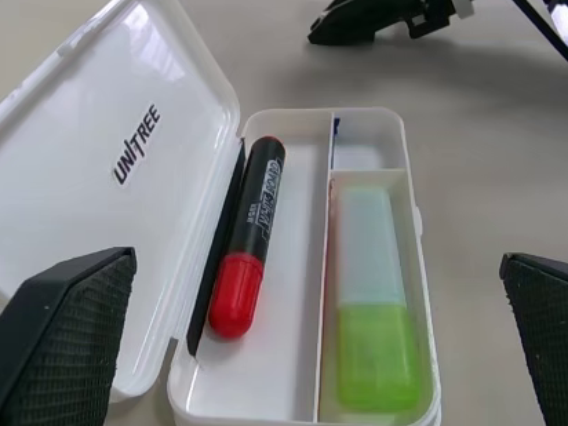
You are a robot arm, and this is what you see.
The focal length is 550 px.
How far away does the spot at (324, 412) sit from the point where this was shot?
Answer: It's roughly 7.2 inches from the lens.
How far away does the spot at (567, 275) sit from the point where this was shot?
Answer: It's roughly 3.2 inches from the lens.
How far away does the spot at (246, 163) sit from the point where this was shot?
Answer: It's roughly 11.4 inches from the lens.
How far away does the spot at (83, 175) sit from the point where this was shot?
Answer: It's roughly 7.1 inches from the lens.
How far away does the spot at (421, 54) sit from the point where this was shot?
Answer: It's roughly 15.4 inches from the lens.
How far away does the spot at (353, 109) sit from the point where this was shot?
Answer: It's roughly 12.0 inches from the lens.
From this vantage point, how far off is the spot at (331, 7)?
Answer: It's 15.5 inches away.
